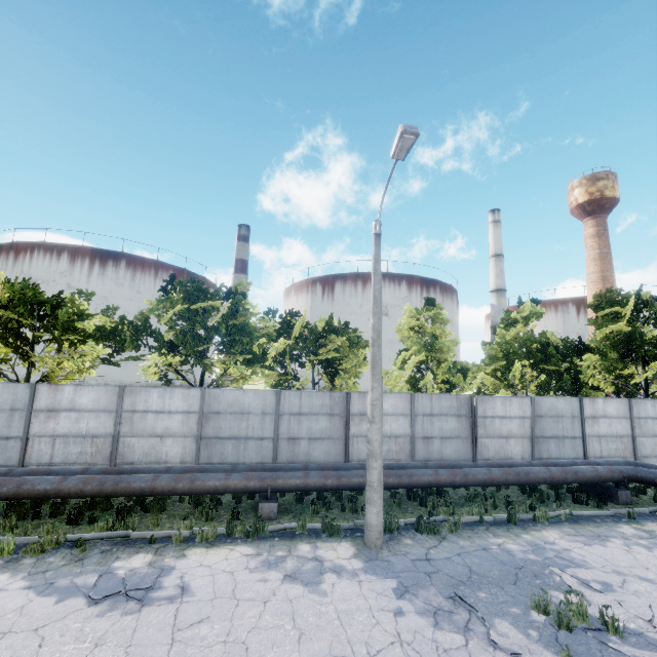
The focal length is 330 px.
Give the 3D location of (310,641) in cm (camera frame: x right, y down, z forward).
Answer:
(-30, 514, 540)

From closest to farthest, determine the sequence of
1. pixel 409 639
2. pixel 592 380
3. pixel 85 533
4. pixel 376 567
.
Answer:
pixel 409 639 → pixel 376 567 → pixel 85 533 → pixel 592 380

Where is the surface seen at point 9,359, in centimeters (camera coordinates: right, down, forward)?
(-1615, 159, 1664)

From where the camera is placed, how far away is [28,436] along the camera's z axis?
11.6 m

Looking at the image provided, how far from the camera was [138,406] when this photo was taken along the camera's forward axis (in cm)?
1234

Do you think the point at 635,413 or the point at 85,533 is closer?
the point at 85,533

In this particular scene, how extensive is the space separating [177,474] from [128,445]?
369 centimetres

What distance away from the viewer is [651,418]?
54.2 feet

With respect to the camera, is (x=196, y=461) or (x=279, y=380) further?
(x=279, y=380)

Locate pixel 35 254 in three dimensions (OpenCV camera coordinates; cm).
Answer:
(-6173, -1568, 6919)

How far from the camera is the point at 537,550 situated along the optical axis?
28.1 ft

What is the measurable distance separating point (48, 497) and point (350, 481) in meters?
8.45

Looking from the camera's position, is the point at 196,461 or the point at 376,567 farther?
the point at 196,461

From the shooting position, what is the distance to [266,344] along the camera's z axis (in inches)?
597

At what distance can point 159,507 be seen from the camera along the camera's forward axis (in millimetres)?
10086

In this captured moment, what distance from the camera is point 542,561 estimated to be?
8.02m

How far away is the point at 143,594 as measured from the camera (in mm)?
6332

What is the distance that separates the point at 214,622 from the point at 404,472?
271 inches

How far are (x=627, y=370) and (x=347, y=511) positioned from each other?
69.5 feet

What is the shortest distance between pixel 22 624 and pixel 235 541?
162 inches

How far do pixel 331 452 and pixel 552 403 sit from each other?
10.9m

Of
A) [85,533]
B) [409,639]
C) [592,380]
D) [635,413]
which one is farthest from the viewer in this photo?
[592,380]

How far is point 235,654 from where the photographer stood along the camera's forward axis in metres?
5.09
